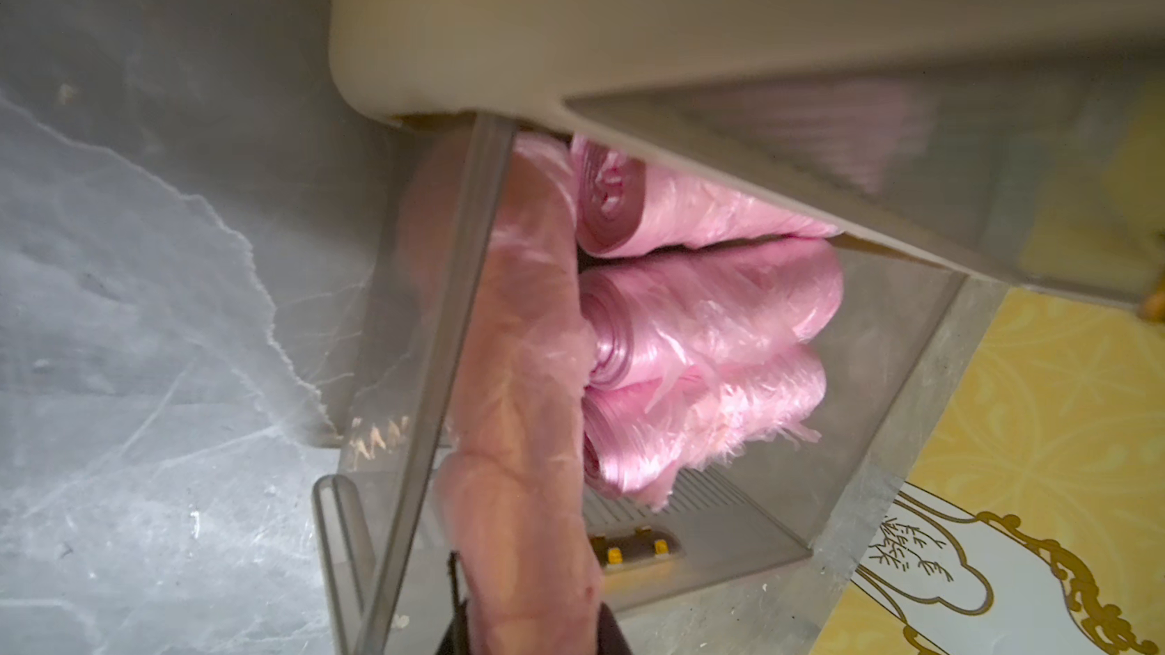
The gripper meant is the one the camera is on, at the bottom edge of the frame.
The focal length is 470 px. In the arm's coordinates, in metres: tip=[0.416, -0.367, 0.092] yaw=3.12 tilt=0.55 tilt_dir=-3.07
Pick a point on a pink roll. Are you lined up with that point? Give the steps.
Pink roll: at (644, 207)
Going straight down, the gripper lands at: (401, 433)
Error right in the image ≈ 0.048 m
Error up in the image ≈ 0.071 m
Image right, in the arm's axes = (cos(yaw), sin(yaw)) = (cos(3.12), sin(3.12)) = (-1.000, 0.022)
Image up, in the arm's axes = (-sin(yaw), cos(yaw)) = (-0.022, -1.000)
Move = error right * image right + error up * image up = 0.048 * (-1.000, 0.022) + 0.071 * (-0.022, -1.000) = (-0.050, -0.070) m
New position = tip + move = (0.416, -0.367) + (-0.050, -0.070) = (0.366, -0.437) m
Length of the move = sqrt((-0.050)^2 + (-0.070)^2) = 0.086 m
Lined up (within 0.02 m)? 0.086 >= 0.02, so no
